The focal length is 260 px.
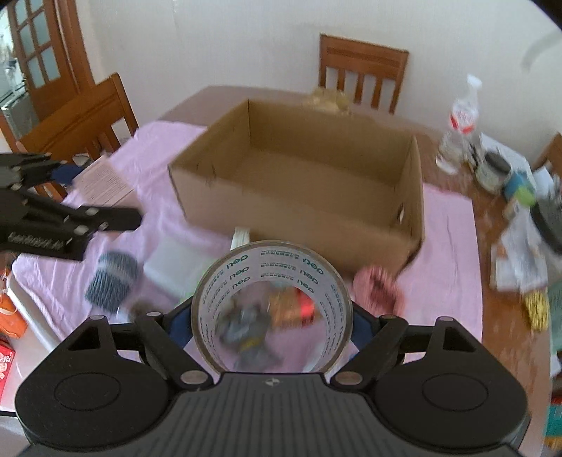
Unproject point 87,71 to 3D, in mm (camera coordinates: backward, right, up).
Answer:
(-1218, -1326, 1212)

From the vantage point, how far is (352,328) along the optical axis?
0.109 metres

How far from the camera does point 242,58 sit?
106.7 centimetres

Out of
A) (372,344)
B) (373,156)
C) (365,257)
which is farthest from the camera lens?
(373,156)

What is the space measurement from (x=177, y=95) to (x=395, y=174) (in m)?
1.481

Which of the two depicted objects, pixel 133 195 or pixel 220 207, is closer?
pixel 133 195

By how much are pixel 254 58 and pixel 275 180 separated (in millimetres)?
1020

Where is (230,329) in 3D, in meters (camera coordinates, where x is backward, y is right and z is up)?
(-0.238, -0.041, -0.085)

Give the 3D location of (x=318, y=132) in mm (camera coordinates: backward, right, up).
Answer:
(-395, 75, 176)

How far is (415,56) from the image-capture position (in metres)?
0.771

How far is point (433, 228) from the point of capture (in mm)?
355

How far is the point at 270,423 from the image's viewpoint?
42 millimetres

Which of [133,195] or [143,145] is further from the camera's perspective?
[143,145]

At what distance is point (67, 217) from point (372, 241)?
0.239 metres

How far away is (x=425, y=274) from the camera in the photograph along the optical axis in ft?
1.011

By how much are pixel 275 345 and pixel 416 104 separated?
118.6 centimetres

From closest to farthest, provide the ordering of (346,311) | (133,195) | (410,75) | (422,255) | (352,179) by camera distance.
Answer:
1. (346,311)
2. (133,195)
3. (422,255)
4. (352,179)
5. (410,75)

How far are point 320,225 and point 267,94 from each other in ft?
1.896

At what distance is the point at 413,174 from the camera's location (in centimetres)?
29.6

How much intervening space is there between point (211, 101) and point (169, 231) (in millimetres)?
467

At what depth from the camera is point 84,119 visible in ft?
1.824

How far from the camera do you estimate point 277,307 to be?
249 millimetres

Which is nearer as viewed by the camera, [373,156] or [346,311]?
[346,311]
